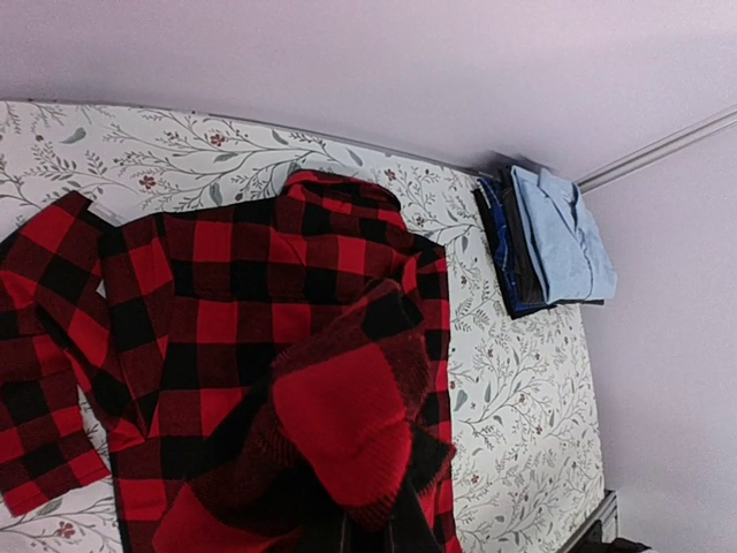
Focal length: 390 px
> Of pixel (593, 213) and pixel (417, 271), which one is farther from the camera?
pixel (593, 213)
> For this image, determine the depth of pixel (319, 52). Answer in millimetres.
348
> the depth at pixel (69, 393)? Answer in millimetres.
227
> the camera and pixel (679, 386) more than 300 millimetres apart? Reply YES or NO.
YES
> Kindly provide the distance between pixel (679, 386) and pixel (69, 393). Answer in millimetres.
978
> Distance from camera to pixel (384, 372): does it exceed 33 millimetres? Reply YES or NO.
YES
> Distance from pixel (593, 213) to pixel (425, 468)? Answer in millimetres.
899
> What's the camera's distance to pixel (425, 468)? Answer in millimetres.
85
